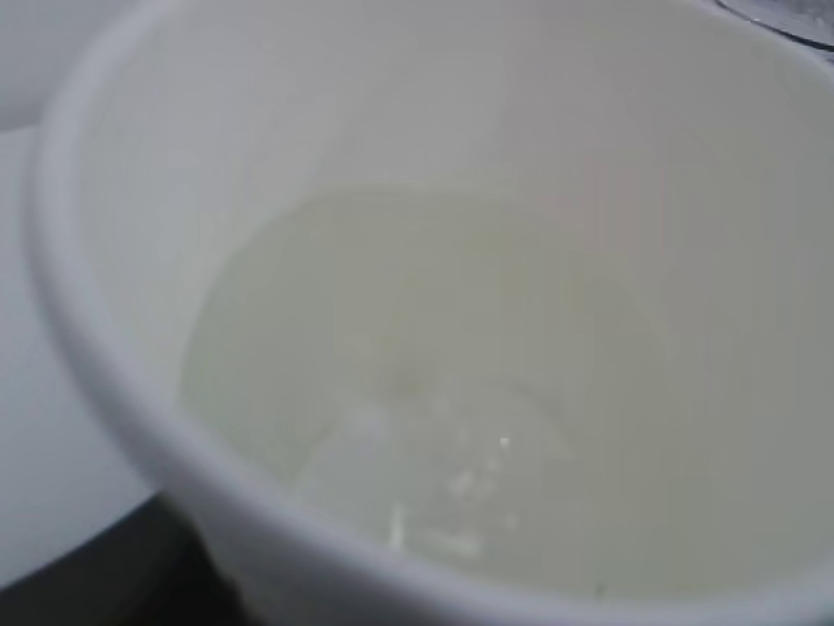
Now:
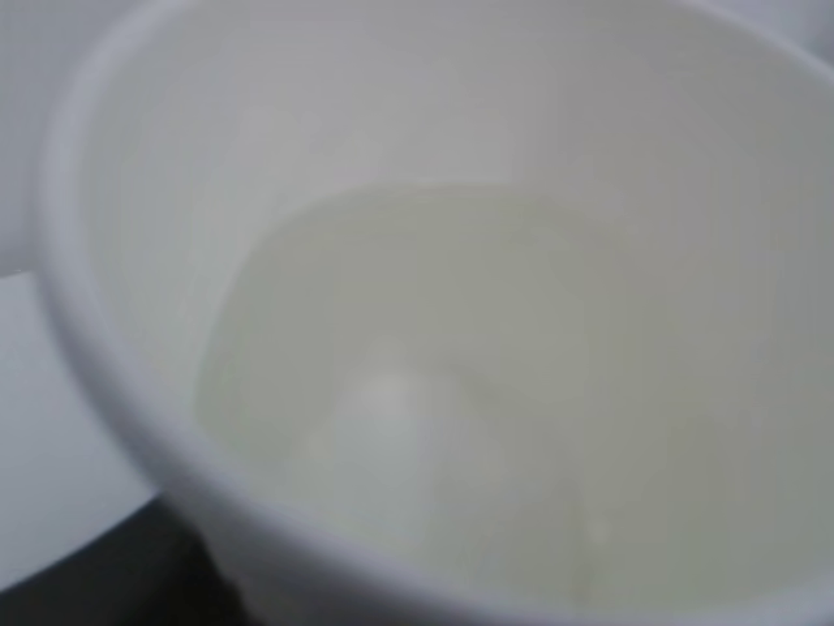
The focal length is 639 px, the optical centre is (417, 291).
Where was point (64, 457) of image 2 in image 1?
out of view
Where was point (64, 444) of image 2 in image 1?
out of view
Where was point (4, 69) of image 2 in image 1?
out of view
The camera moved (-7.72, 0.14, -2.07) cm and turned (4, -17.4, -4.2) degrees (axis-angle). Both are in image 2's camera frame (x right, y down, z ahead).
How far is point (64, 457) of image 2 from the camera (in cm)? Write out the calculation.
Same point in image 1: out of view, so can't triangulate
Estimated depth ≈ 20.3 cm
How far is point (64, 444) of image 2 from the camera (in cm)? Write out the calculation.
Same point in image 1: out of view, so can't triangulate
Estimated depth ≈ 20.7 cm
